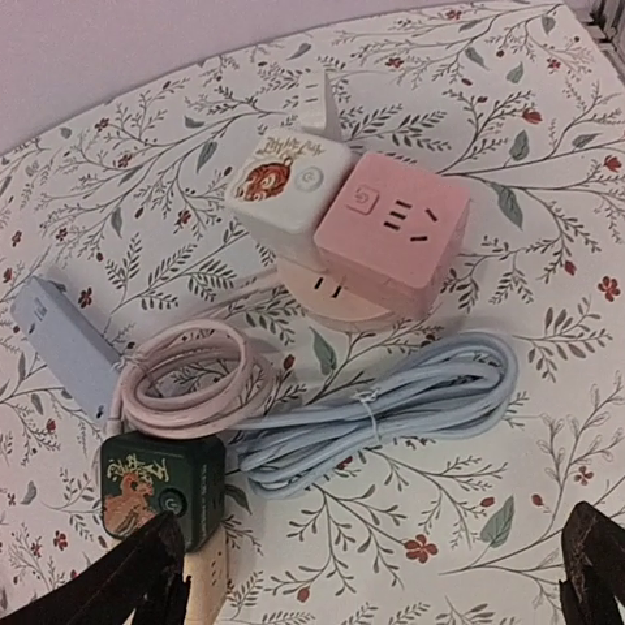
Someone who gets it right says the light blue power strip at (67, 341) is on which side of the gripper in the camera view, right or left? Left
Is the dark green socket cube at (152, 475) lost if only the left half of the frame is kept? No
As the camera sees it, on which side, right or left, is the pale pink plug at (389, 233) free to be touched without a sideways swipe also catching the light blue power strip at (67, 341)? Right
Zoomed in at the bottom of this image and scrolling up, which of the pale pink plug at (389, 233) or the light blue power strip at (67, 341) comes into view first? The light blue power strip
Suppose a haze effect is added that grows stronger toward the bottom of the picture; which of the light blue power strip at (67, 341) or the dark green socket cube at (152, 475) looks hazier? The dark green socket cube
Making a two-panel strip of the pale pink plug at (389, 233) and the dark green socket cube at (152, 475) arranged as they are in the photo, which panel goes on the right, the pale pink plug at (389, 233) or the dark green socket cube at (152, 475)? The pale pink plug
